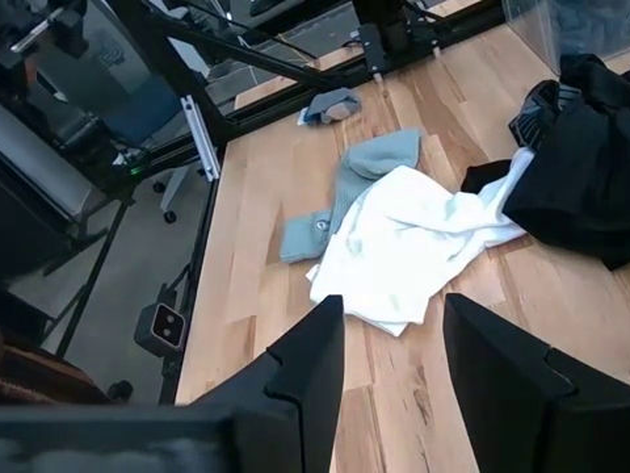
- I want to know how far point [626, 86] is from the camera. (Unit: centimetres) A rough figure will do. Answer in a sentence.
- Along the camera's viewing axis, point [626, 86] is 39 centimetres out.
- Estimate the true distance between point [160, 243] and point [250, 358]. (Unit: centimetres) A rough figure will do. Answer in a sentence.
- The estimated distance from point [250, 358] to point [160, 243] is 205 centimetres.
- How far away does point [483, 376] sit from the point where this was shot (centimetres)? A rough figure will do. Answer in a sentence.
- The distance between the lens and point [483, 376] is 8 centimetres.
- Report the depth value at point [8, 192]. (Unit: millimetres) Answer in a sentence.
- Along the camera's viewing axis, point [8, 192] is 2533 millimetres out.
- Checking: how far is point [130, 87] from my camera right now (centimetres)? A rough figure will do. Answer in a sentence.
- The camera is separated from point [130, 87] by 255 centimetres.
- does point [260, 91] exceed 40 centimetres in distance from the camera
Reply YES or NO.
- YES.
